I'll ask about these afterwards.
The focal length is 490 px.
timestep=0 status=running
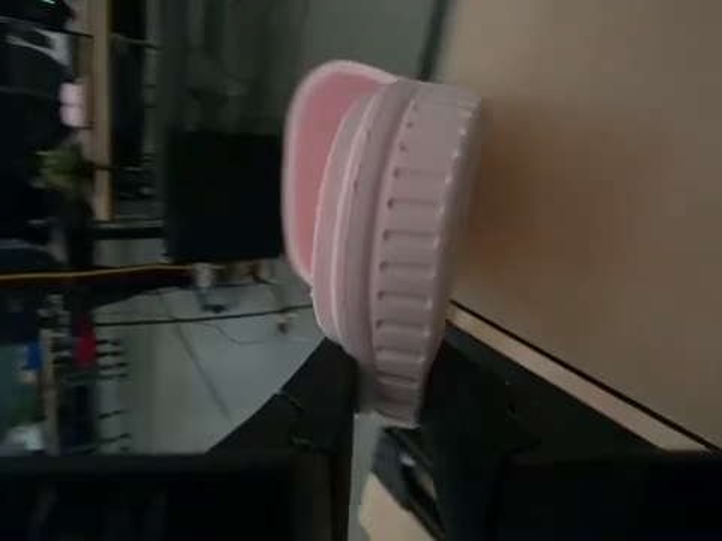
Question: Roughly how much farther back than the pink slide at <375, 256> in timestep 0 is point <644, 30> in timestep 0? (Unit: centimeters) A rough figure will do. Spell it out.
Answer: nine centimetres

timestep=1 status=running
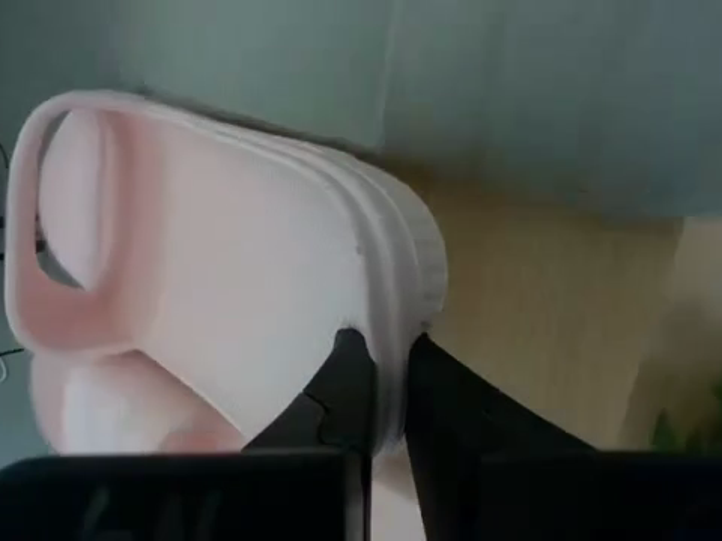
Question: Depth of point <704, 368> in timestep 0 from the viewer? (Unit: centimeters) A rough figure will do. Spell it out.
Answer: seventeen centimetres

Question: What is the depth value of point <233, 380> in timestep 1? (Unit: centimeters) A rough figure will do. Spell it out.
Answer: thirteen centimetres

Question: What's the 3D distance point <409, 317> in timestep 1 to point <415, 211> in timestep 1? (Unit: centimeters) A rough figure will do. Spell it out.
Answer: two centimetres

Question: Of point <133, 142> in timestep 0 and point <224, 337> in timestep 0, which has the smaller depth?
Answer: point <133, 142> in timestep 0

